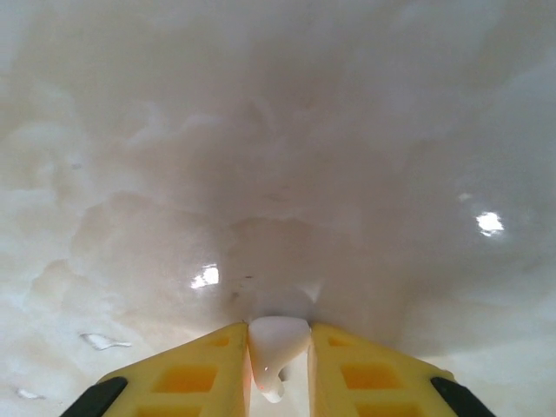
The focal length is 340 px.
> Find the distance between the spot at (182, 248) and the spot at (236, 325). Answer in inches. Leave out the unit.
1.0
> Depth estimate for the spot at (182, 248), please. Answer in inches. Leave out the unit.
3.4
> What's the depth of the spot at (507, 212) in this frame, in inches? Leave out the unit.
2.7
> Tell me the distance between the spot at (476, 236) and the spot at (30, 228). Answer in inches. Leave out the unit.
4.4
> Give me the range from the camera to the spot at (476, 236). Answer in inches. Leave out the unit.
2.9
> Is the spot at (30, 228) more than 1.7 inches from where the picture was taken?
Yes.
